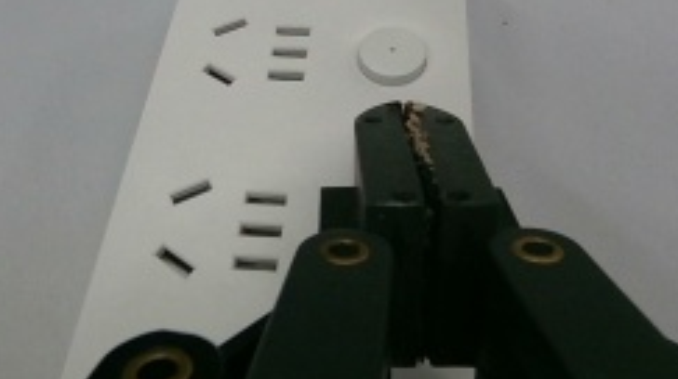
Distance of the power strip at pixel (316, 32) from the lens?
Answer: Approximately 13.2 centimeters.
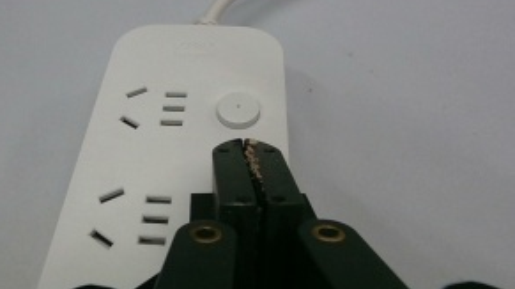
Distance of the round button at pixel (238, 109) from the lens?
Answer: Approximately 12.6 centimeters.
